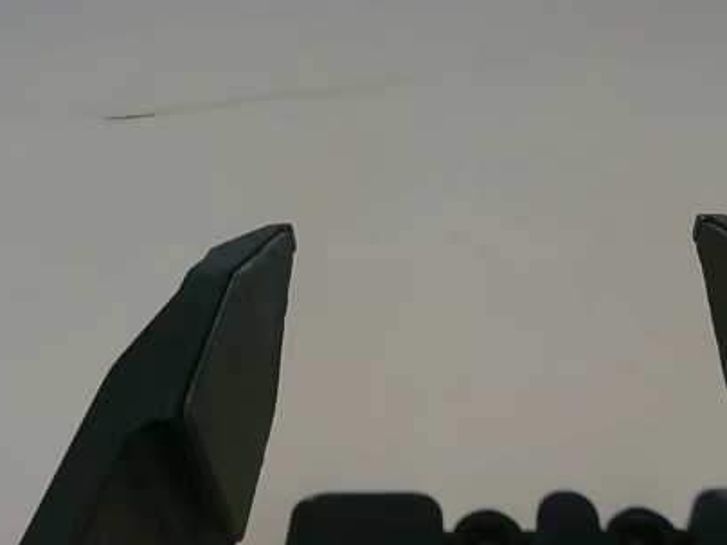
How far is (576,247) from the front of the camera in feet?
1.078

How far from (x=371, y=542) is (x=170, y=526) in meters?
0.031

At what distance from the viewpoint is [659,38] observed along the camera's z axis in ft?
1.670

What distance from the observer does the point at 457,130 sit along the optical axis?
1.381ft

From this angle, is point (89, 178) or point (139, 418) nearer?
point (139, 418)

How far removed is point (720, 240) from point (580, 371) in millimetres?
174

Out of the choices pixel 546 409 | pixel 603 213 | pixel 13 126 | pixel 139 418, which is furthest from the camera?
pixel 13 126

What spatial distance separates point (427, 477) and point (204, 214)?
19.0 centimetres

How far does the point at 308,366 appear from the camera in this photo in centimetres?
28.5

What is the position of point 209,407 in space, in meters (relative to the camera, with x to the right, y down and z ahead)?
(-0.018, 0.016, 0.087)

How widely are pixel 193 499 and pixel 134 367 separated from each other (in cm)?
1.7

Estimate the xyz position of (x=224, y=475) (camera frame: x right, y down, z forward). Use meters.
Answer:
(-0.017, 0.024, 0.091)

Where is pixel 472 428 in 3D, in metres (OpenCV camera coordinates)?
(0.039, 0.055, 0.256)

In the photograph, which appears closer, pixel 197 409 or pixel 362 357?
pixel 197 409

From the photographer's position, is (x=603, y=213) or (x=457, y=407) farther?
(x=603, y=213)

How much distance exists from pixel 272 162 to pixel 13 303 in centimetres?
14.8

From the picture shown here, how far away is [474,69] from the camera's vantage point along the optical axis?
0.486 m

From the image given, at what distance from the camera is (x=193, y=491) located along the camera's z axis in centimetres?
8.7

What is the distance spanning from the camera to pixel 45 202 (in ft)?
1.272

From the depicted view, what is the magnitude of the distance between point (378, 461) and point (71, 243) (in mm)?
197

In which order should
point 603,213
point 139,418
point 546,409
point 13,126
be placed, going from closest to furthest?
1. point 139,418
2. point 546,409
3. point 603,213
4. point 13,126

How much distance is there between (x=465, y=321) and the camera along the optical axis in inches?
11.70

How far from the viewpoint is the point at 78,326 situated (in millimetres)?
311
